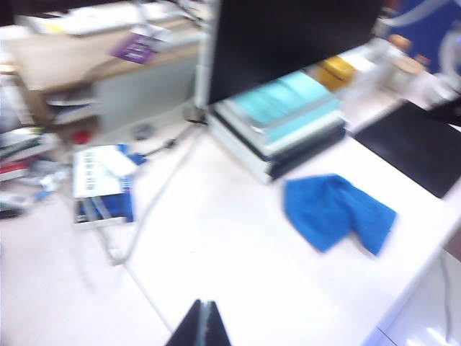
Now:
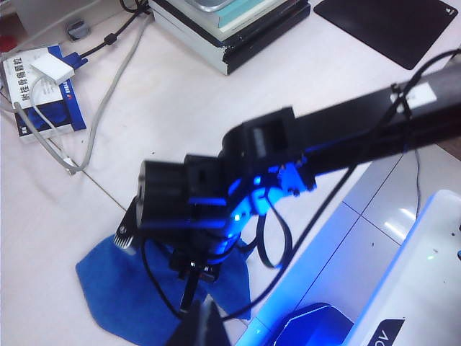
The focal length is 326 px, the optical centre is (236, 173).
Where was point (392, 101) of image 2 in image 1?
moved
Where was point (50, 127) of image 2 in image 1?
[103, 217]
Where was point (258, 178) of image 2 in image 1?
moved
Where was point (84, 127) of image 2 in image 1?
[133, 221]
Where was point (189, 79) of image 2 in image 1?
[232, 185]
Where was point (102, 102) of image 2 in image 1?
[153, 198]
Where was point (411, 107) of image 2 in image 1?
moved
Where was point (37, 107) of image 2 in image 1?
[96, 197]
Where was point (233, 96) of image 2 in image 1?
[271, 205]
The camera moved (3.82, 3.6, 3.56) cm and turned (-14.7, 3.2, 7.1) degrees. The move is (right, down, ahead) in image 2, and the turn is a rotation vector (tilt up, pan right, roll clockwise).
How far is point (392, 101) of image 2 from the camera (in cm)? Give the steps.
Same point in image 1: it moved, so can't triangulate
Depth by eye ≈ 23.0 cm
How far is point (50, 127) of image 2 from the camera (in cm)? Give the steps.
Same point in image 1: (103, 217)
Lens distortion: small
Without the rotation = (103, 217) rotated by (14.7, -3.2, -7.1) degrees = (84, 151)
Disparity in x = 84 - 50 = 34 px
Pixels from centre = 84 - 236 = -152 px
Depth = (focal length × move right - pixels from centre × move ahead) / disparity = (326 × 3.82 - (-152) × 3.56) / 34 = (1245.32 - (-541.12)) / 34 = 1786.44 / 34 = 52.5 cm
